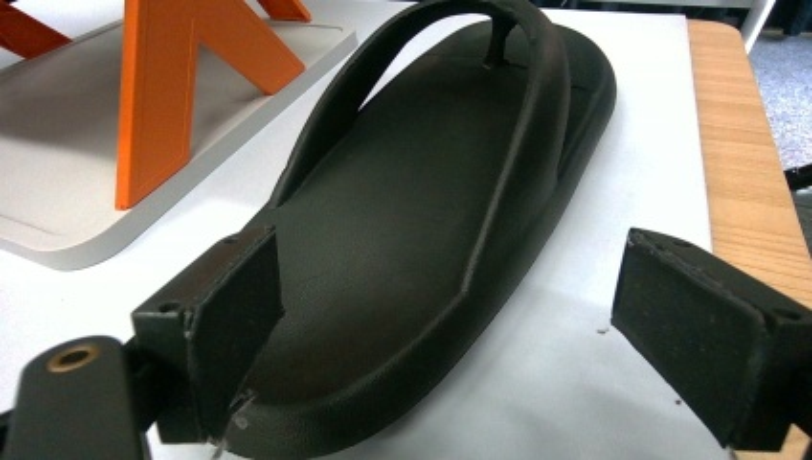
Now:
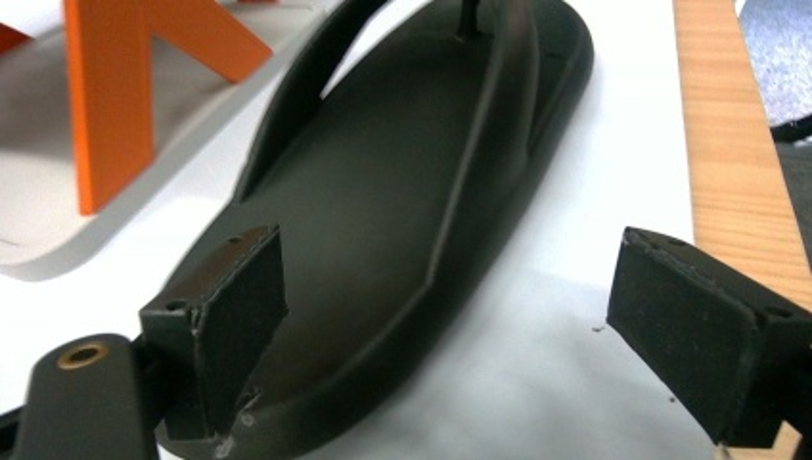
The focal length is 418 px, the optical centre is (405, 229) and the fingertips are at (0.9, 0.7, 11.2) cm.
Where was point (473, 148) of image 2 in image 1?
[511, 166]
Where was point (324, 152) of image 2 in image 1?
[358, 163]
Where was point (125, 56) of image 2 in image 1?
[174, 64]
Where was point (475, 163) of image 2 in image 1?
[512, 181]
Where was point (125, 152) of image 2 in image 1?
[163, 152]
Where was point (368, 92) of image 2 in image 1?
[400, 111]
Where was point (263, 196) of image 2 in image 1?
[298, 201]
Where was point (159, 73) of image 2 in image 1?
[200, 81]
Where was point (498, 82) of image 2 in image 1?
[535, 106]
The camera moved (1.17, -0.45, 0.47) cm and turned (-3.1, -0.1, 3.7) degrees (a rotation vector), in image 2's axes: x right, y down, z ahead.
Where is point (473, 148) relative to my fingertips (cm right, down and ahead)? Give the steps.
In image 1: (511, 166)
Lens distortion: small
Corrected for the turn = (511, 166) rotated by (3.1, 0.1, -3.7) degrees = (508, 136)
Disparity in x = 508 - 473 = 35 px
Pixels from centre = 508 - 405 = 103 px
Depth = (focal length * move right - pixels from centre * move ahead) / disparity = (418 * 1.17 - 103 * 0.47) / 35 = (489.06 - 48.41) / 35 = 440.65 / 35 = 12.6 cm
Right of the camera = (x - centre x) * depth / focal length = (473 - 405) * 12.6 / 418 = 2.0 cm
Down from the camera = (y - centre y) * depth / focal length = (148 - 229) * 12.6 / 418 = -2.4 cm
From the fingertips = (right, down, depth) - fingertips = (2.0, -2.4, 12.6) - (0.9, 0.7, 11.2) = (1.1, -3.1, 1.4) cm
Between the fingers? no
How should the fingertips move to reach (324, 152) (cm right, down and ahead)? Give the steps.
In image 1: (358, 163)
Lens distortion: small
Corrected for the turn = (358, 163) rotated by (3.1, 0.1, -3.7) degrees = (353, 143)
Disparity in x = 353 - 324 = 29 px
Pixels from centre = 353 - 405 = -52 px
Depth = (focal length * move right - pixels from centre * move ahead) / disparity = (418 * 1.17 - (-52) * 0.47) / 29 = (489.06 - (-24.44)) / 29 = 513.5 / 29 = 17.7 cm
Right of the camera = (x - centre x) * depth / focal length = (324 - 405) * 17.7 / 418 = -3.4 cm
Down from the camera = (y - centre y) * depth / focal length = (152 - 229) * 17.7 / 418 = -3.3 cm
From the fingertips = (right, down, depth) - fingertips = (-3.4, -3.3, 17.7) - (0.9, 0.7, 11.2) = (-4.3, -4.0, 6.5) cm
Between the fingers? no
